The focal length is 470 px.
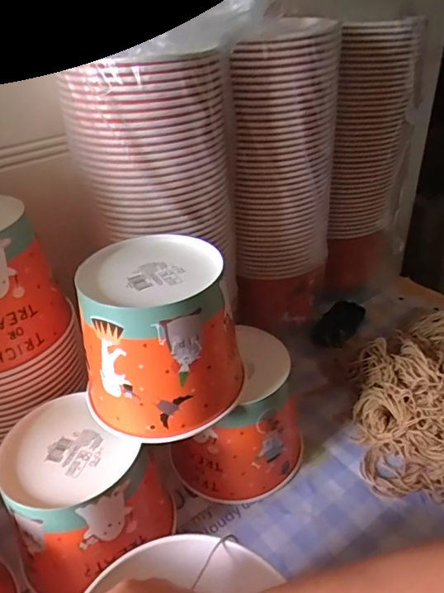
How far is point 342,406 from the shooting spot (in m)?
0.632

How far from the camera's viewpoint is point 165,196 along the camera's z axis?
1.563 ft

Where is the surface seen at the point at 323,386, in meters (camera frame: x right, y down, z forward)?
(0.143, 0.127, 0.661)

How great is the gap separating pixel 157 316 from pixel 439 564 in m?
0.243

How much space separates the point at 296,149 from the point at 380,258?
1.132 ft

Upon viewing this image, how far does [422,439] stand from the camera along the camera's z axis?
54.4cm

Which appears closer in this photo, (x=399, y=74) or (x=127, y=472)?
(x=127, y=472)

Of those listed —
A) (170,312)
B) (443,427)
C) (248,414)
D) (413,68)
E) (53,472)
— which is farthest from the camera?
(413,68)

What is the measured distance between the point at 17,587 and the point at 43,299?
284 millimetres

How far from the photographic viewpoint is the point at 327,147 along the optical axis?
0.597 m

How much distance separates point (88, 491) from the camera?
1.306ft

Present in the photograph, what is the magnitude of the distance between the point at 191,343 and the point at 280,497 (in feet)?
0.801

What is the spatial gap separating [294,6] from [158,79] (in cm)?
37.6

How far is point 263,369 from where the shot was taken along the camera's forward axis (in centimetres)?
50.4

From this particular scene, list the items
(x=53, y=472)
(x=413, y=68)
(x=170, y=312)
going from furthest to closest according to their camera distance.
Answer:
(x=413, y=68)
(x=53, y=472)
(x=170, y=312)

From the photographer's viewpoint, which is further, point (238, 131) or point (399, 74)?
point (399, 74)

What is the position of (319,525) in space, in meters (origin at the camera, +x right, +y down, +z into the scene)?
(0.103, 0.240, 0.491)

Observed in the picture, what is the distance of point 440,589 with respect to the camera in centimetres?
23.7

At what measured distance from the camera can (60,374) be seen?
1.689 ft

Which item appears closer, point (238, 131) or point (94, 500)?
point (94, 500)

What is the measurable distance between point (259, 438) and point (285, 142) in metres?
0.333

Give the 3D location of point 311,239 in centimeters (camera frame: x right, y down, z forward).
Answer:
(12.1, -7.6, 63.2)

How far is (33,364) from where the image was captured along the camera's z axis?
19.29 inches
